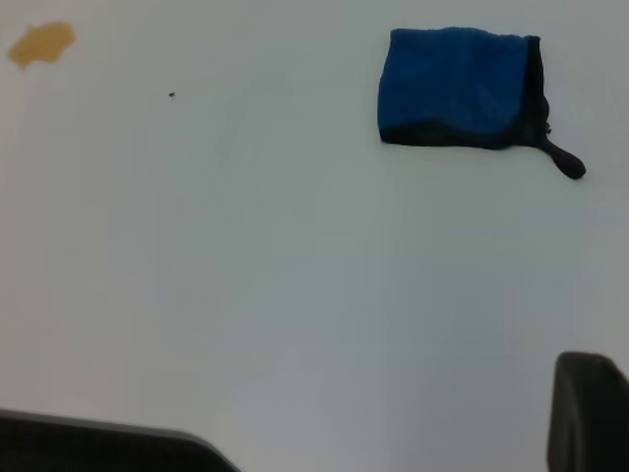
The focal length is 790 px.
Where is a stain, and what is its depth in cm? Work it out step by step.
Position in the image: (42, 42)
Endpoints: (8, 51), (75, 35)
Span in the image = √((75 − 8)² + (51 − 35)²) = 69 px
Real span ≈ 5.1 cm
Distance from the camera = focal length × real span ÷ span in the image = 790 × 5.1 ÷ 69 = 58.4 cm
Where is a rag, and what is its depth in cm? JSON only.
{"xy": [461, 88], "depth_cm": 58.6}
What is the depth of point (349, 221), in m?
0.541
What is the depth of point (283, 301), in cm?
50.9
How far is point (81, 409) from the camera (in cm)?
47.1
